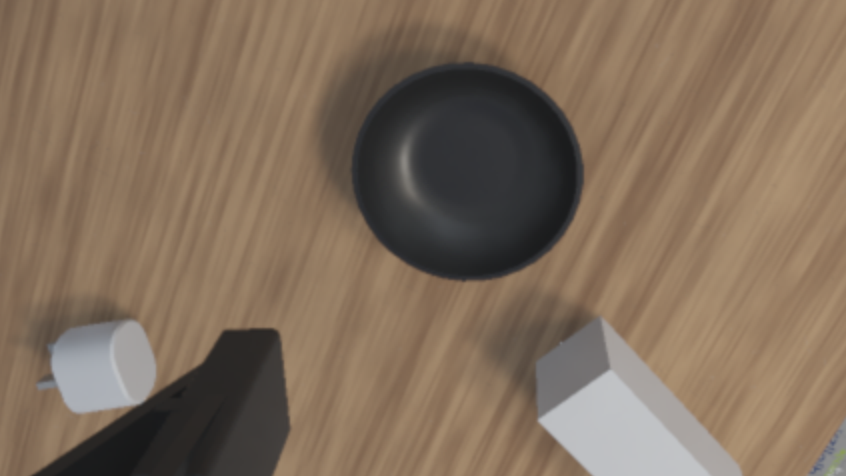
Prompt: Is the bowl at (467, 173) leftward or rightward of the gripper?
Response: left

Prompt: Tell me which way, left or right, the TCP should go for the charger.
Response: left

Prompt: How far is the block from the end of the gripper fingers in millimeters?
Response: roughly 335 millimeters

Prompt: For alignment with the point at (491, 349), what lateral step should the arm take in millimeters?
Response: left 8 millimeters

Prompt: left or right to line up w/ the point at (95, 381)?
Response: left

Prompt: How much farther forward along the tool axis is the charger than the fingertips in millimeters?
Response: roughly 284 millimeters

Prompt: How far in the gripper's pointing direction does the bowl lie beyond the fingertips in millimeters?
Response: roughly 306 millimeters

